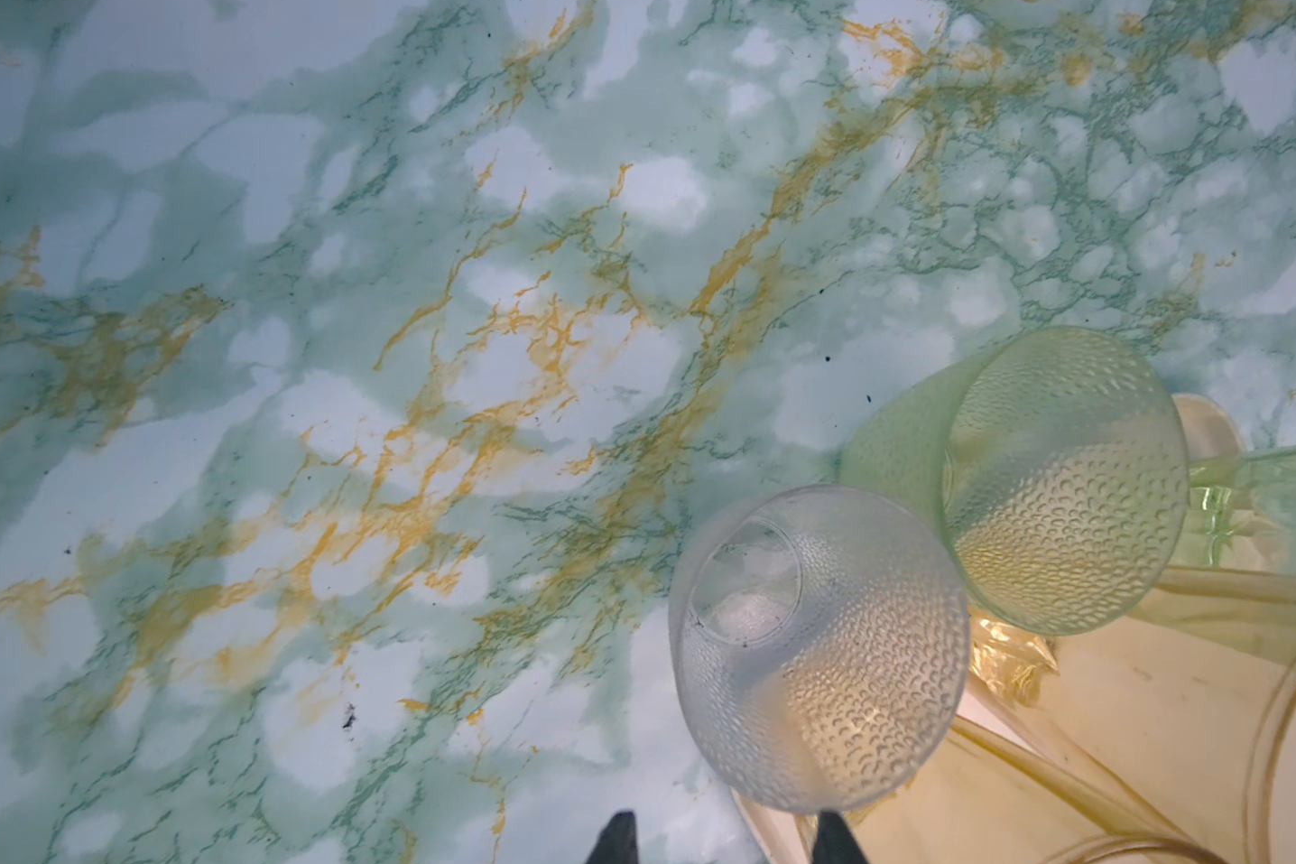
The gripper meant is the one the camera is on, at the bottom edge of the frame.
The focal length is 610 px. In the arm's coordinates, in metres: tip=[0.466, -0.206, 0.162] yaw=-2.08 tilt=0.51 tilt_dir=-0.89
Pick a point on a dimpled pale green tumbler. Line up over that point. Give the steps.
Dimpled pale green tumbler: at (1031, 450)
Going straight down, the gripper lands at: (636, 642)
Offset right in the picture ≈ 0.100 m
Offset up in the picture ≈ 0.064 m
Picture right, in the arm's axes = (cos(yaw), sin(yaw)) = (cos(-2.08), sin(-2.08)) = (-0.487, -0.873)
Picture up, in the arm's axes = (-sin(yaw), cos(yaw)) = (0.873, -0.487)
Move = offset right · picture right + offset up · picture up = 0.100 · (-0.487, -0.873) + 0.064 · (0.873, -0.487) = (0.007, -0.118) m
Goal = tip + move = (0.466, -0.206) + (0.007, -0.118) = (0.473, -0.324) m
Length of the move = √(0.007² + (-0.118)²) = 0.118 m
Lined up already (within 0.02 m)? 0.118 ≥ 0.02, so no
